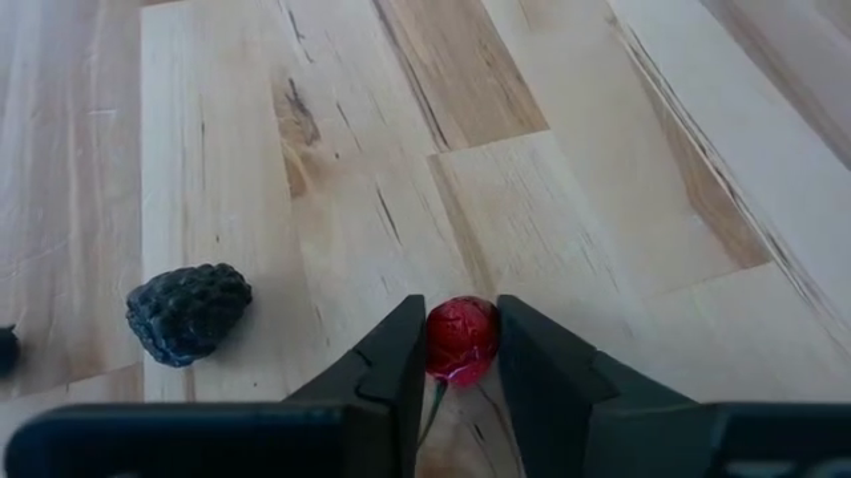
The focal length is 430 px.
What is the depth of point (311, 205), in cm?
13.1
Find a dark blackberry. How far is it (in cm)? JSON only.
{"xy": [188, 315], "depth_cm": 9.7}
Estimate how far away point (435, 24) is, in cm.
16.9
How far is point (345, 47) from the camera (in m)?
0.162
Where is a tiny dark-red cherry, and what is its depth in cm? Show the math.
Pixel: (462, 333)
Edge pixels: (462, 296), (462, 387)
Size in the image = 387 − 296 = 91 px
Physical size ≈ 2.1 cm
Depth = focal length × physical size / size in the image = 430 × 2.1 / 91 = 9.9 cm
